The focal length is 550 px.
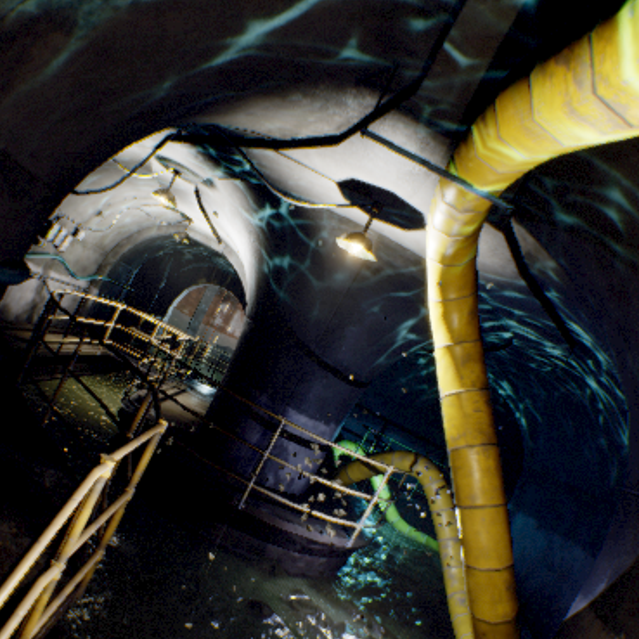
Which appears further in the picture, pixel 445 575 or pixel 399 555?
pixel 399 555

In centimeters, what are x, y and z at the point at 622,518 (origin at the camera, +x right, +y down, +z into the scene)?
(228, 154, 428)

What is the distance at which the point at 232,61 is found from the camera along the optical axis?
3495 mm

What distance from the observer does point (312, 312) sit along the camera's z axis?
8.32 metres

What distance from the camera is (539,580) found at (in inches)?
395

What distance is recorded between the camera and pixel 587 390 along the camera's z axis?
9228 millimetres

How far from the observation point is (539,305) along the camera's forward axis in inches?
259

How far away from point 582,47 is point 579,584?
9022 mm

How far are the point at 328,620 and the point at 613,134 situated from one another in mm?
6230

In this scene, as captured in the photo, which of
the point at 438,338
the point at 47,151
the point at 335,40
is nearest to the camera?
the point at 47,151

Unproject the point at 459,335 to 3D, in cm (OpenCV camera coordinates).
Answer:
(121, 18, 510)

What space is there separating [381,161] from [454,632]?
22.4 feet

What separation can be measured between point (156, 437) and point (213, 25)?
91.5 inches

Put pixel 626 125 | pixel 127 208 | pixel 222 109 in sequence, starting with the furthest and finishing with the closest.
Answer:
pixel 127 208 → pixel 222 109 → pixel 626 125

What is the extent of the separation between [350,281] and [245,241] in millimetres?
2146

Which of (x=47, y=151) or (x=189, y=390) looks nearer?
(x=47, y=151)

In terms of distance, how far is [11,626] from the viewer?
71.0 inches

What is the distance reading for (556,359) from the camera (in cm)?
865

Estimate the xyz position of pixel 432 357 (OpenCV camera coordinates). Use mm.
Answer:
(3040, 1183, 15798)

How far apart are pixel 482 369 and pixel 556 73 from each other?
342 centimetres

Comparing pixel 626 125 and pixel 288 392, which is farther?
pixel 288 392

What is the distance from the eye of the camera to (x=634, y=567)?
3.67 metres

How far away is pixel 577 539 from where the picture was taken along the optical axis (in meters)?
9.59
